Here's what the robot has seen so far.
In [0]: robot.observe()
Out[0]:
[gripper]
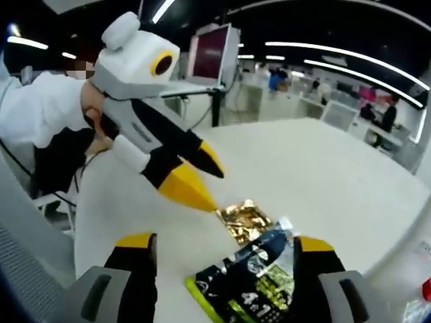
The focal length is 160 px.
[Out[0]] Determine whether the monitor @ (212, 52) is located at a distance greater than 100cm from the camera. nope
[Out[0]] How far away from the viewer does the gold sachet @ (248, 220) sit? 21.4cm
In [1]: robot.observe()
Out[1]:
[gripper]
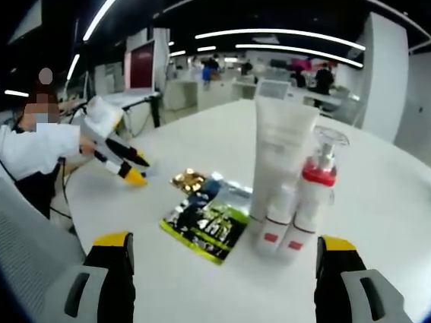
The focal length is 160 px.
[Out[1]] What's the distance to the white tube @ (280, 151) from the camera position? 14.4cm
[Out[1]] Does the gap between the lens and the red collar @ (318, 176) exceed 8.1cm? yep
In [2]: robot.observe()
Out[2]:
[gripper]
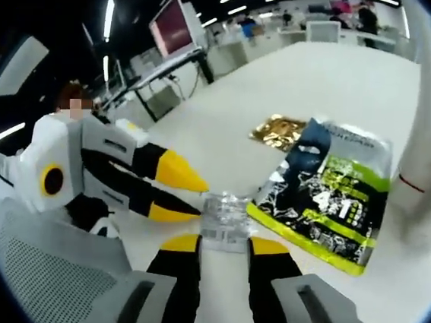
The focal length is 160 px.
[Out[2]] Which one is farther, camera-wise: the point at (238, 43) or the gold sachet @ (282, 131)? the point at (238, 43)
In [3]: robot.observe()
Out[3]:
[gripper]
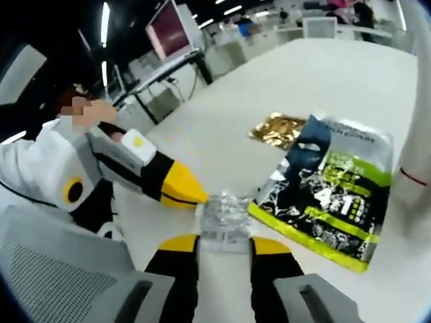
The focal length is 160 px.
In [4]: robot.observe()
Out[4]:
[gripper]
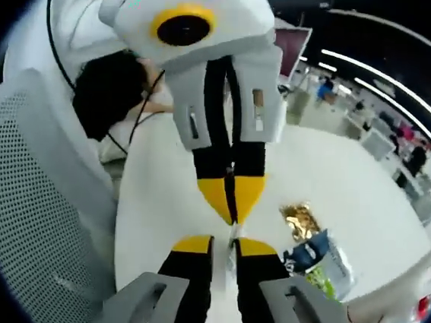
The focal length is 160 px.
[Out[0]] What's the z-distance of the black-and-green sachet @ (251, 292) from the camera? 12.2cm
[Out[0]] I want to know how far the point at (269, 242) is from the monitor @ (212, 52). 61.4cm
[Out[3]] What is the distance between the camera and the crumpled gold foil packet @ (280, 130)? 19.2cm
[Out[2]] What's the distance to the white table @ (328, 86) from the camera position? 22.9cm
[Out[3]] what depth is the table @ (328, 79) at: 23.2cm
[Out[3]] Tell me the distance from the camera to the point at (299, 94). 23.5cm
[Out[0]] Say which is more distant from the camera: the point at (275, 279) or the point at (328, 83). the point at (328, 83)
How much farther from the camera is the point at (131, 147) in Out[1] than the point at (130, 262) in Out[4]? 22.0cm
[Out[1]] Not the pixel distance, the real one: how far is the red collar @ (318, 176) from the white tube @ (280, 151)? 4.5cm
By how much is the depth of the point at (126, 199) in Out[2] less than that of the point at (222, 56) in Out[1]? 380.9cm
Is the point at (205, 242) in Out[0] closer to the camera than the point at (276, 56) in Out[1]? yep
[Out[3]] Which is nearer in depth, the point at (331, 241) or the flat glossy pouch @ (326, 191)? the point at (331, 241)
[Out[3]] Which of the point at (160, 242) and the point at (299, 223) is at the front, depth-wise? the point at (299, 223)
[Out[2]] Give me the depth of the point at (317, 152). 14.3cm
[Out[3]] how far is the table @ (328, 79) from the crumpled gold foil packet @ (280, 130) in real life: 19.4cm
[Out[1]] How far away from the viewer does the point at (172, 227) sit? 22.8cm
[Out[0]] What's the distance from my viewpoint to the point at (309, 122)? 77.7cm
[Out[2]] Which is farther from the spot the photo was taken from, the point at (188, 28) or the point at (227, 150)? the point at (188, 28)
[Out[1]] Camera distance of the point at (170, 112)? 339.7cm
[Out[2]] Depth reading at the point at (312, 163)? 13.7cm
